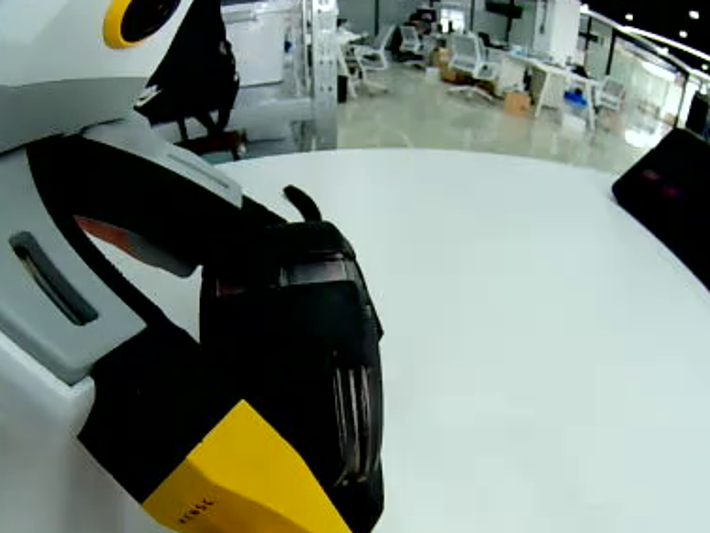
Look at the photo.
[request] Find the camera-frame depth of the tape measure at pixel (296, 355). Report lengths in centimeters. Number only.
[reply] 8.9
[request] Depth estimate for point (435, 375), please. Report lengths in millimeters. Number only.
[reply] 187
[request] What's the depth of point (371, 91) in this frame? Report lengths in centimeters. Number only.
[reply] 383.5
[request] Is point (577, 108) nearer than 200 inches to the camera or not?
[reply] Yes
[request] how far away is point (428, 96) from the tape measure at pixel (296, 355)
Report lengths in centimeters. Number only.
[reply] 416.4
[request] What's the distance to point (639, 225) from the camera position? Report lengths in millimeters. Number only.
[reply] 352
